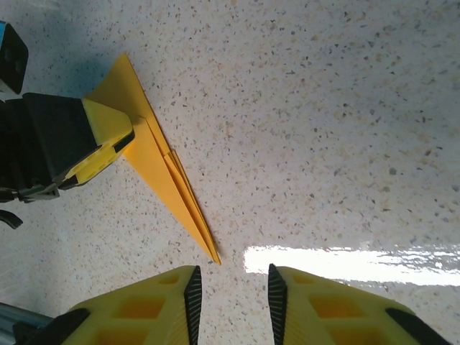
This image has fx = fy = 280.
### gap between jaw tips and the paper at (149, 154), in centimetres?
It's 17.6 cm.

